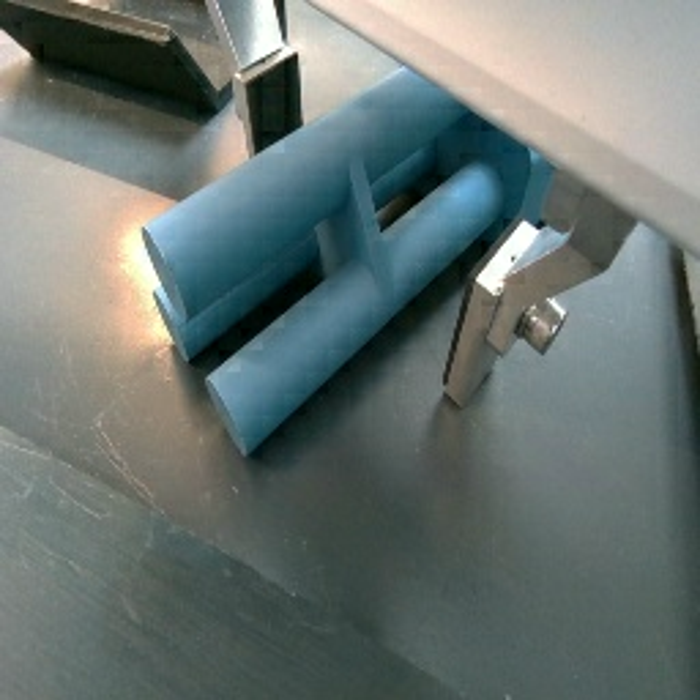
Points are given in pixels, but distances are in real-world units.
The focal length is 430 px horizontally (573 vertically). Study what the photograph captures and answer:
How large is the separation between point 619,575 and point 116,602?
0.11 meters

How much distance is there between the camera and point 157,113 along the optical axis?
20.9cm

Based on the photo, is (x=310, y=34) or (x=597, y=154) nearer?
(x=597, y=154)

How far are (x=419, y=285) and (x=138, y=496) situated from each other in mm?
93

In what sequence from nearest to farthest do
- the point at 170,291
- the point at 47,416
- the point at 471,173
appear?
1. the point at 170,291
2. the point at 47,416
3. the point at 471,173

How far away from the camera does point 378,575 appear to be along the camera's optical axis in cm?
10.3

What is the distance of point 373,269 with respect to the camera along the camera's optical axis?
0.12m

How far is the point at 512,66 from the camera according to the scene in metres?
0.07

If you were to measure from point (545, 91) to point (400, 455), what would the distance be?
0.08 m

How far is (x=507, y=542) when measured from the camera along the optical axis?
0.11m

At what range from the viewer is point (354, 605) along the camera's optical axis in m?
0.10

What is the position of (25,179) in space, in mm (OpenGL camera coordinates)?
(-134, 54, -179)

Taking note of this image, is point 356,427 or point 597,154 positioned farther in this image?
point 356,427

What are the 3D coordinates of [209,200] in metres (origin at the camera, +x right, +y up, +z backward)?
(-0.031, 0.026, -0.098)

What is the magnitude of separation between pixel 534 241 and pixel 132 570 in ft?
0.35

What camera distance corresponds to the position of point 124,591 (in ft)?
0.25

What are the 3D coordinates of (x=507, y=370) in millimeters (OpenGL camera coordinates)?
(53, -5, -135)

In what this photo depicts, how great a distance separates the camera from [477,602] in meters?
0.10

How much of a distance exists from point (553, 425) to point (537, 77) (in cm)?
8.4

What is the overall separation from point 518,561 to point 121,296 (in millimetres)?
138

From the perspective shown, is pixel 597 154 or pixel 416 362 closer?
pixel 597 154

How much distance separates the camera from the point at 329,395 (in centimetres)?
12.9

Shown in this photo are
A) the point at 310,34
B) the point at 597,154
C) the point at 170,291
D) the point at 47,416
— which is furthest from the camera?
the point at 310,34
